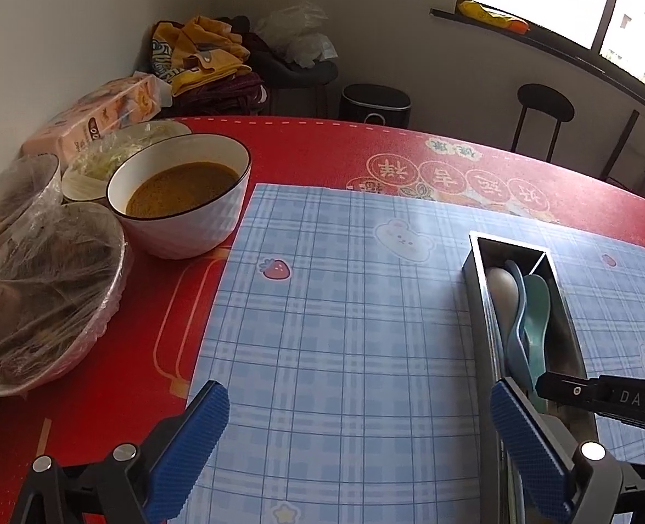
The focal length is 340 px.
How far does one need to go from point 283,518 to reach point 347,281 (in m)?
0.205

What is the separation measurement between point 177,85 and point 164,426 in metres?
0.685

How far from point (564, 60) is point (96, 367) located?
1543mm

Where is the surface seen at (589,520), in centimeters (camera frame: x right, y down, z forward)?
(5.0, 4.9, 3.4)

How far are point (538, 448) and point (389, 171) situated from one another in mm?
412

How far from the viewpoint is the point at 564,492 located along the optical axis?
0.050 metres

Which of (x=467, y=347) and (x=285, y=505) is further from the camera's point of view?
(x=467, y=347)

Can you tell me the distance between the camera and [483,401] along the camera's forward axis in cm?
21.8

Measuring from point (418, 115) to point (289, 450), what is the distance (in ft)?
4.054

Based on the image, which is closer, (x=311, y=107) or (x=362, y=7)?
(x=362, y=7)

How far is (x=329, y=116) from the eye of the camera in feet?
3.818

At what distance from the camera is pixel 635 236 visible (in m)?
0.408

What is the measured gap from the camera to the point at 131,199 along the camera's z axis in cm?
31.4

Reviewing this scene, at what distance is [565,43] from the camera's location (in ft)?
2.987

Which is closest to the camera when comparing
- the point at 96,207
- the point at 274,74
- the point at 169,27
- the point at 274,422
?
the point at 274,422

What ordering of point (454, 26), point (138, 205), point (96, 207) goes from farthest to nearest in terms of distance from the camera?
point (454, 26) > point (138, 205) > point (96, 207)

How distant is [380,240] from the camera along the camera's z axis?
34.5 cm

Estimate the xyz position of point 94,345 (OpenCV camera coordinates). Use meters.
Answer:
(-0.205, 0.069, 0.244)

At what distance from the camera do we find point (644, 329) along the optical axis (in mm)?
274

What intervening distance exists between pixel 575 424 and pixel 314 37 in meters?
1.045

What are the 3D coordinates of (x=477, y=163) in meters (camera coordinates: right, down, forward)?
(0.243, -0.161, 0.483)

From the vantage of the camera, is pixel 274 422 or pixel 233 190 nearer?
pixel 274 422

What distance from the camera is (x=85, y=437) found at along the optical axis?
0.622ft
